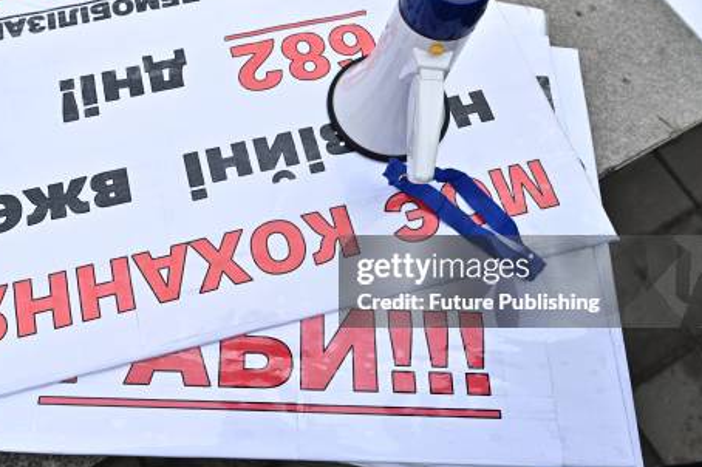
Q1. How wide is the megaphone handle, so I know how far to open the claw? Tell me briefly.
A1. Maybe 0.033 meters.

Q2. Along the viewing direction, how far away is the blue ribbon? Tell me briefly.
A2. Approximately 1.141 meters.

